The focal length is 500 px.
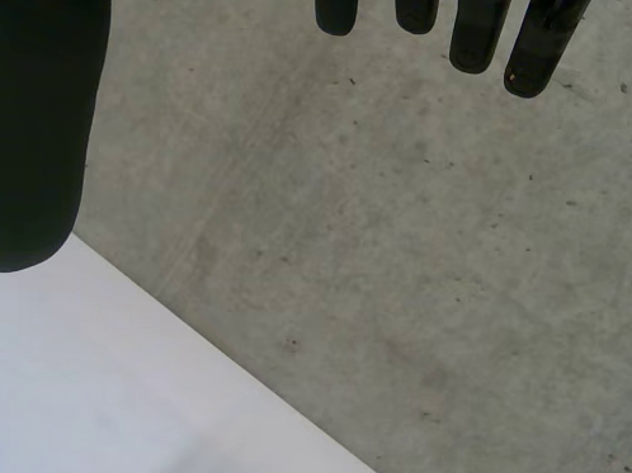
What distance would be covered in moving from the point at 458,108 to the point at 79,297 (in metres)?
0.555

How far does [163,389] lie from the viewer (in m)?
0.614

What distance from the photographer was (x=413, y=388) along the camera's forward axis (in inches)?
27.18

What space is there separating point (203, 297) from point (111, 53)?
1.307ft

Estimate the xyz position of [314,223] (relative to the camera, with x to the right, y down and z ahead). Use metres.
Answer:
(-0.003, -0.018, 0.701)

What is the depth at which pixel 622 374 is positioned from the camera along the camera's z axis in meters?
0.630

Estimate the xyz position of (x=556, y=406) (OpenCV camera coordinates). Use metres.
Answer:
(0.309, 0.218, 0.651)

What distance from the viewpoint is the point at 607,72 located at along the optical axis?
1.965ft

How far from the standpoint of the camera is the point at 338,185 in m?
0.688

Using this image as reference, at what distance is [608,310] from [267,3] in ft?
1.999

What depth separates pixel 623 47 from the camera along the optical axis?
0.592 metres

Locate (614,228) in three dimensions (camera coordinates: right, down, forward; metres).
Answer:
(0.371, -0.010, 0.615)

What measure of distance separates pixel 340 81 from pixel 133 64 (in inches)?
12.62

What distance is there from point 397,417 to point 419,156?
1.173 feet

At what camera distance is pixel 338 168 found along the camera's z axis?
2.251 feet

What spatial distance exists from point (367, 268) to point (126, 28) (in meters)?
0.510

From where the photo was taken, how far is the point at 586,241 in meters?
0.624

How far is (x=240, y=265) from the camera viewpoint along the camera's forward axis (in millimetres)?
732
